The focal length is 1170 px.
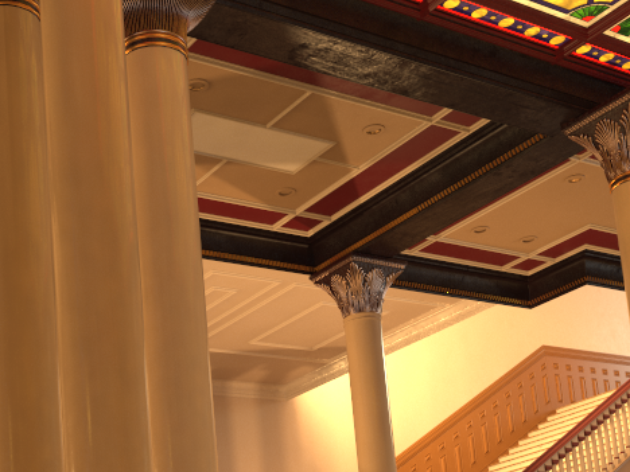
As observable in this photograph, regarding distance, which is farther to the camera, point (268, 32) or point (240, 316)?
point (240, 316)

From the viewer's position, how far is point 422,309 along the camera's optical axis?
14079mm

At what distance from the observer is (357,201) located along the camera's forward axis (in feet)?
35.0

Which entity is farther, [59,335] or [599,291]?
[599,291]

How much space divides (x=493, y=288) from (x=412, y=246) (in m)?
1.41

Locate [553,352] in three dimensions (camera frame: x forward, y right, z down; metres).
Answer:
(20.34, 4.14, 2.01)

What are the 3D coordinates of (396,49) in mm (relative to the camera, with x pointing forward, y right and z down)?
(7897, 495, -1150)

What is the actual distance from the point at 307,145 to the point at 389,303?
14.7ft

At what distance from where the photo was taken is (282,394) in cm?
1656

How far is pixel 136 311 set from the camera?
4.73 meters

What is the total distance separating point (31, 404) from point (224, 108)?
4100 mm

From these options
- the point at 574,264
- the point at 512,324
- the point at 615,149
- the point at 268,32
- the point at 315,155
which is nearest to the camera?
the point at 268,32

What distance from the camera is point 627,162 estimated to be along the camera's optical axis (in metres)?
8.70

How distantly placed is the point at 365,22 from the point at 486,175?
2.40 meters

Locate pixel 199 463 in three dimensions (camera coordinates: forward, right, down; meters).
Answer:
(5.58, -0.54, 1.09)

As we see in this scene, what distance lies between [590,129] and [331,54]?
223 centimetres

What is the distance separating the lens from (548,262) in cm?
1267

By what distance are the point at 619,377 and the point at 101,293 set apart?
17.9 meters

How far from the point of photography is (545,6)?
812 cm

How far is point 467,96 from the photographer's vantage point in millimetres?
8490

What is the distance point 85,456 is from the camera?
4416 millimetres

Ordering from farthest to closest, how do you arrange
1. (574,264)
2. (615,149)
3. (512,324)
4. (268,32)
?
(512,324), (574,264), (615,149), (268,32)

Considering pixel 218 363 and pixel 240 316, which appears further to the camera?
pixel 218 363
